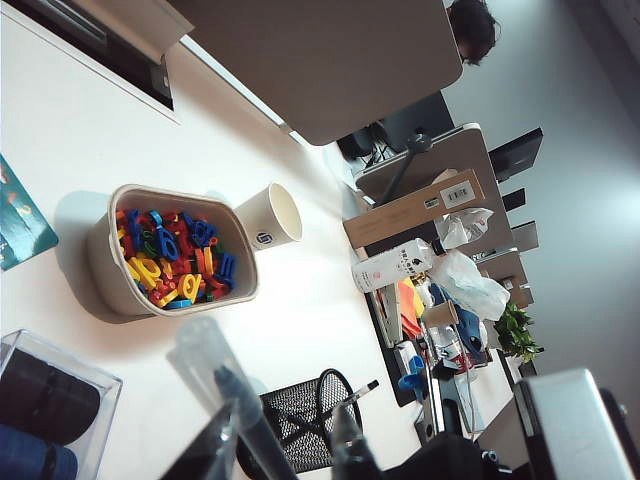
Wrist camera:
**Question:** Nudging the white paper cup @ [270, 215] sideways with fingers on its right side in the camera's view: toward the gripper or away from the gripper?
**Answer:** Away from the gripper.

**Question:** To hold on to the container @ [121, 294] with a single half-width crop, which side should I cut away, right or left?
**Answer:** Right.

